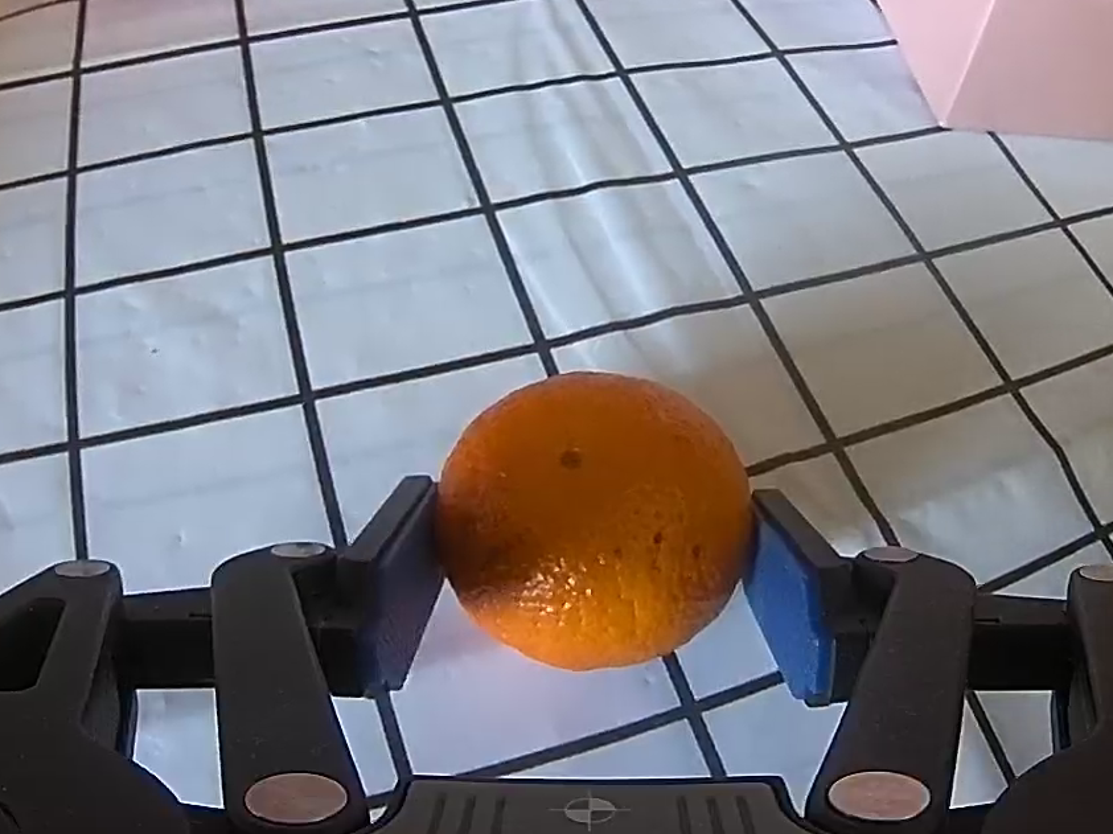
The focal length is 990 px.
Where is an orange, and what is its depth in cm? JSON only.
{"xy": [594, 506], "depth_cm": 12.8}
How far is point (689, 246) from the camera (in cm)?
22.3
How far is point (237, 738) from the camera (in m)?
0.066
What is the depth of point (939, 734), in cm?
6.6
